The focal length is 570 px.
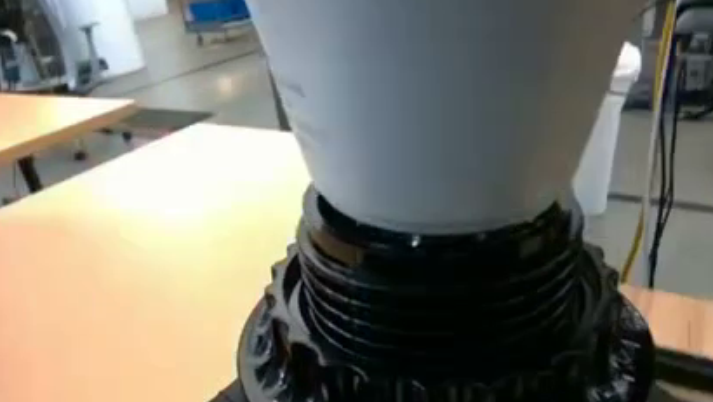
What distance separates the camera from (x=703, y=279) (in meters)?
1.767

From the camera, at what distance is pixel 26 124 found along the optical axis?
4.102 ft

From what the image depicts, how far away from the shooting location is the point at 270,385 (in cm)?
7.5

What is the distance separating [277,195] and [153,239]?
0.614ft

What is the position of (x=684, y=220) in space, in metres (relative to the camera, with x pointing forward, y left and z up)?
(2.113, -1.260, -0.073)

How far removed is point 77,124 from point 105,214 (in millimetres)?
440

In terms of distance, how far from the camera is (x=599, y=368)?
0.069 metres

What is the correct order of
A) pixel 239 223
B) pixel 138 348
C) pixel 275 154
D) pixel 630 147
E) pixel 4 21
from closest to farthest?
pixel 138 348, pixel 239 223, pixel 275 154, pixel 4 21, pixel 630 147

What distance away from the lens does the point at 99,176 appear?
3.387ft

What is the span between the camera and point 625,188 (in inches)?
92.32

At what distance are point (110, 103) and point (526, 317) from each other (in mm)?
1433

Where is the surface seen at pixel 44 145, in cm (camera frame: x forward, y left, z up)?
(116.1, 62.7, 11.0)

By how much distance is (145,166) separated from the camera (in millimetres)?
1052

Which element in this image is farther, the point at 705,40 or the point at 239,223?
the point at 239,223

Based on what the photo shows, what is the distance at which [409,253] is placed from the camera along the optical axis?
64 mm

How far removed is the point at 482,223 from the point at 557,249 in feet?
0.036

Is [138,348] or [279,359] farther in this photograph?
[138,348]

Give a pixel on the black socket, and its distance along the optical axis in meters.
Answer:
(444, 340), 0.064 meters
